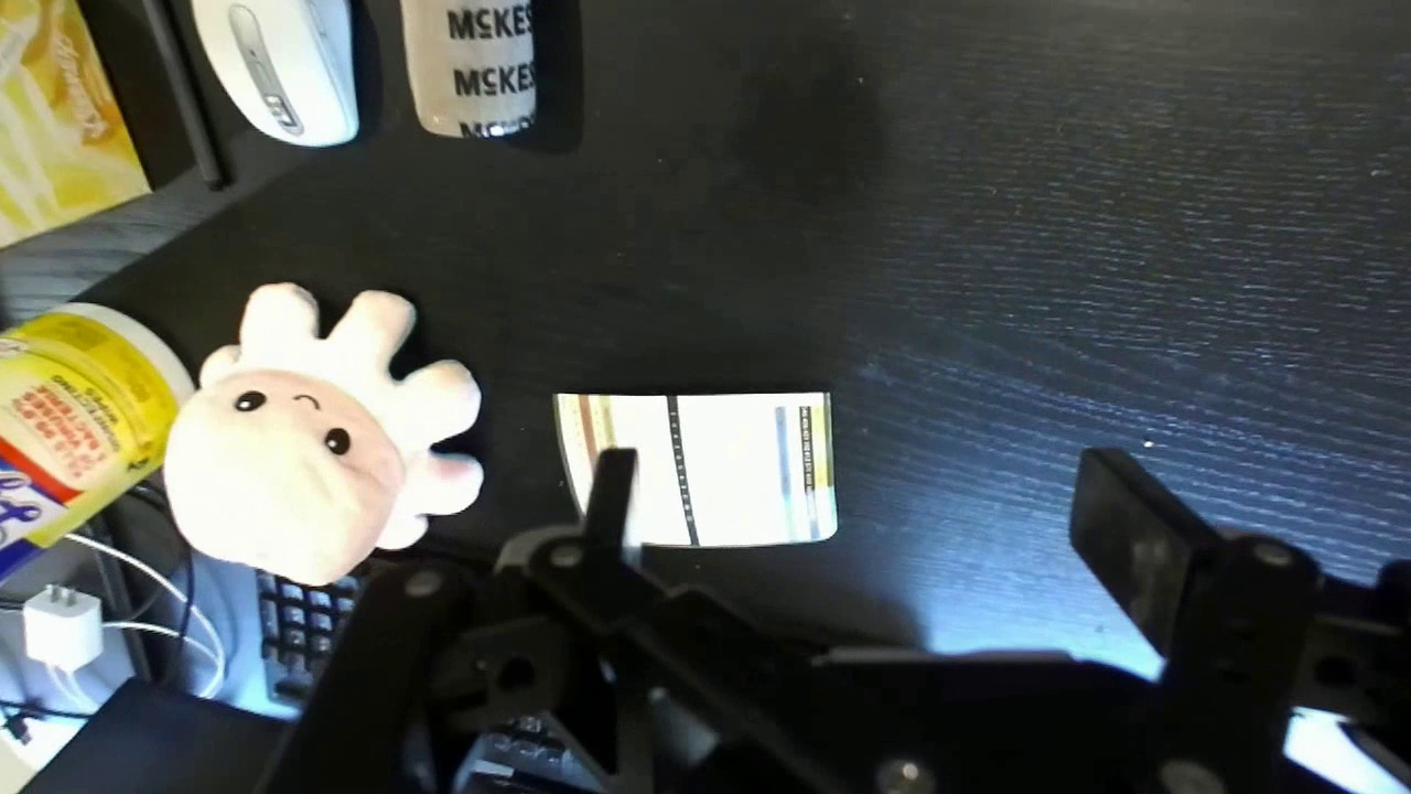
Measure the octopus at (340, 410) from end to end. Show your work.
Physical size ≈ 15.3 cm
Edges: (290, 579), (375, 292)
Size in pixels = √((375 − 290)² + (579 − 292)²) = 299 px
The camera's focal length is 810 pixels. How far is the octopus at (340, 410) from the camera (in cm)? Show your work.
Depth = focal length × physical size ÷ size in pixels = 810 × 15.3 ÷ 299 = 41.4 cm
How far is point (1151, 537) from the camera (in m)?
0.13
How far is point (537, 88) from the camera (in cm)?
36.8
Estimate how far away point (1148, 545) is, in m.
0.14
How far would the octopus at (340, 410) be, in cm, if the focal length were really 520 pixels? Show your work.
Depth = focal length × physical size ÷ size in pixels = 520 × 15.3 ÷ 299 = 26.6 cm
